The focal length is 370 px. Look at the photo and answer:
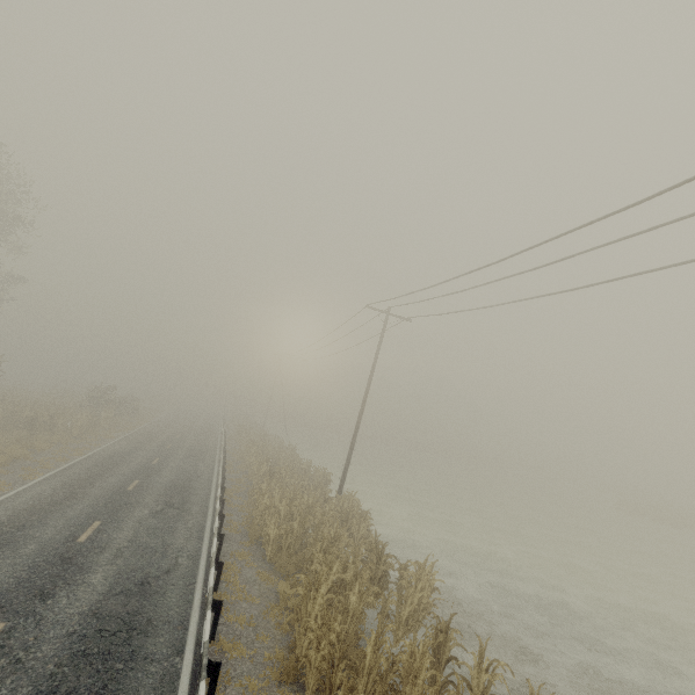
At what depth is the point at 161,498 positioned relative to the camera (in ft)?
54.7

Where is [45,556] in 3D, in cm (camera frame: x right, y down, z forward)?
(-820, 574, 1019)

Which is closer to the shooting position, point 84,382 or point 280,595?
point 280,595

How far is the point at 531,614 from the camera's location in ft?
44.2

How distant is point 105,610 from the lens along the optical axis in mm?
8437

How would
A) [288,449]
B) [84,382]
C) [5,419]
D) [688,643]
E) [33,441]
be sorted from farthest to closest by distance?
[84,382]
[288,449]
[5,419]
[33,441]
[688,643]

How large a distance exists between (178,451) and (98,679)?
2225 cm

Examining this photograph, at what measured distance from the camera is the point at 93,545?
11243mm

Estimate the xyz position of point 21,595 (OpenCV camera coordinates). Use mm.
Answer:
(-7298, 5614, 8390)

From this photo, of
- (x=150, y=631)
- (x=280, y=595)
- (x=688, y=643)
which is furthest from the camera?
(x=688, y=643)

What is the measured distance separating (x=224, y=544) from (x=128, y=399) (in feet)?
110

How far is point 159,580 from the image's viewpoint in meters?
10.1

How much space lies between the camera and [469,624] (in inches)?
466

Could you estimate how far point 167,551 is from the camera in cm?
1188

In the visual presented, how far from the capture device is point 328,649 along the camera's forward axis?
7.61 m

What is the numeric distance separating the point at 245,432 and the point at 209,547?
23875 millimetres

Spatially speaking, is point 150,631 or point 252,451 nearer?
point 150,631

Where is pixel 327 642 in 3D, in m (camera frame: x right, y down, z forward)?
(-0.40, 6.11, 7.53)

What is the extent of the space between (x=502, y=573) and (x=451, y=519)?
9740 mm

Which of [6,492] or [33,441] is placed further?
[33,441]
